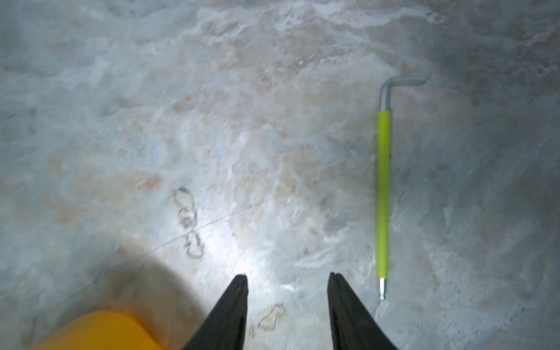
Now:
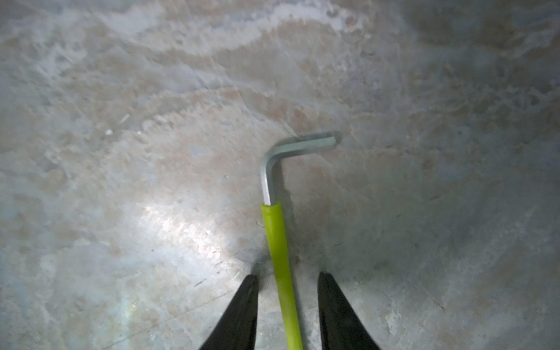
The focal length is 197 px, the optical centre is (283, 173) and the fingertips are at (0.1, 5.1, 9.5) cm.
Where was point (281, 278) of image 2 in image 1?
[381, 166]
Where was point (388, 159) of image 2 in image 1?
[452, 96]
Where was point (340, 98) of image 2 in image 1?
[428, 58]
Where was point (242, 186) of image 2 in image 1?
[365, 102]
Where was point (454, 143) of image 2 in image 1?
[492, 91]
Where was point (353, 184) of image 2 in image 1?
[430, 109]
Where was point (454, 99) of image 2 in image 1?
[492, 65]
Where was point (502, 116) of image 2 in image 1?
[521, 78]
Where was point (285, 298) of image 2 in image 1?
[382, 182]
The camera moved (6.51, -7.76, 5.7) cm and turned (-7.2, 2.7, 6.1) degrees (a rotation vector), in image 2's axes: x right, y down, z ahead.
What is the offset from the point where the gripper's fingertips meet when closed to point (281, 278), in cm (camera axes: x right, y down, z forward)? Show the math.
Match in image 1: (381, 166)
Lens distortion: small
Without the rotation = (381, 166) rotated by (7.2, -2.7, -6.1) degrees = (369, 132)
Parallax in y = 132 − 278 = -146 px
Pixels from centre = 132 − 173 = -41 px
Depth = (focal length × move down − pixels from centre × move ahead) / parallax = (197 × (-7.76) − (-41) × 5.7) / (-146) = (-1528.72 − (-233.7)) / (-146) = -1295.02 / (-146) = 8.9 cm
Right of the camera ≈ -0.1 cm
Down from the camera ≈ 4.5 cm
From the fingertips = (right, down, depth) − fingertips = (-0.1, 4.5, 8.9) − (0.1, 5.1, 9.5) = (-0.2, -0.6, -0.6) cm
Between the fingers? yes
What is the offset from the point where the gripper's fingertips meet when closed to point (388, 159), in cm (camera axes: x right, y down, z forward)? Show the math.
Match in image 1: (452, 96)
Lens distortion: small
Without the rotation = (452, 96) rotated by (7.2, -2.7, -6.1) degrees = (436, 52)
Parallax in y = 52 − 159 = -107 px
Pixels from centre = 52 − 173 = -121 px
Depth = (focal length × move down − pixels from centre × move ahead) / parallax = (197 × (-7.76) − (-121) × 5.7) / (-107) = (-1528.72 − (-689.7)) / (-107) = -839.02 / (-107) = 7.8 cm
Right of the camera = (x − centre x) × depth / focal length = (388 − 283) × 7.8 / 197 = 4.2 cm
Down from the camera = (y − centre y) × depth / focal length = (159 − 173) × 7.8 / 197 = -0.6 cm
From the fingertips = (right, down, depth) − fingertips = (4.2, -0.6, 7.8) − (0.1, 5.1, 9.5) = (4.1, -5.7, -1.7) cm
Between the fingers? no
